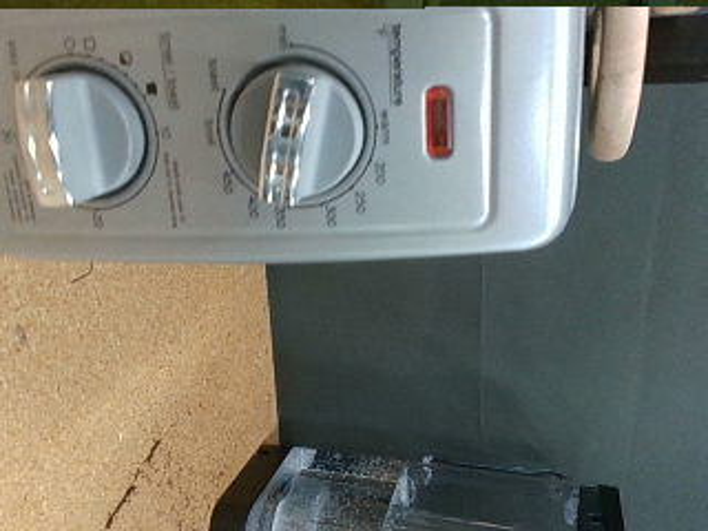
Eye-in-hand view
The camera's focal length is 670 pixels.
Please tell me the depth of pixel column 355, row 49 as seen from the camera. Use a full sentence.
The picture puts pixel column 355, row 49 at a depth of 0.178 meters.

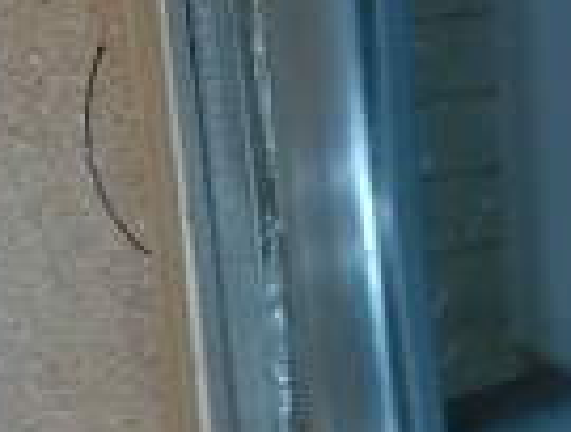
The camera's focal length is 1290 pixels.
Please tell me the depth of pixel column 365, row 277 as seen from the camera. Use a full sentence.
The picture puts pixel column 365, row 277 at a depth of 0.167 meters.

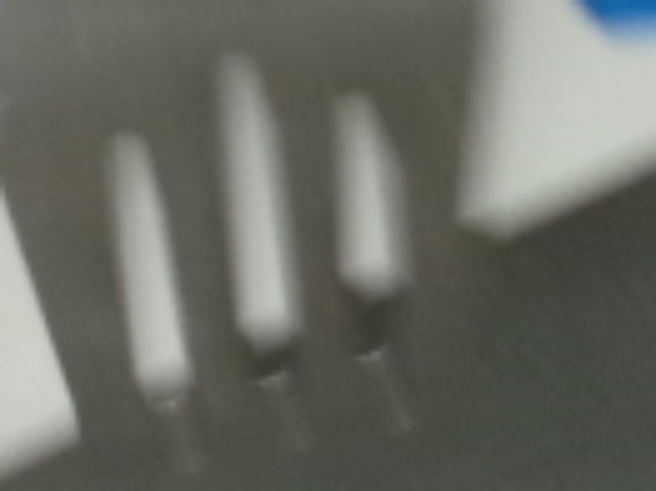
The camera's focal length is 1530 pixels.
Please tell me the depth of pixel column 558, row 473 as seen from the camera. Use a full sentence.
The picture puts pixel column 558, row 473 at a depth of 0.311 meters.

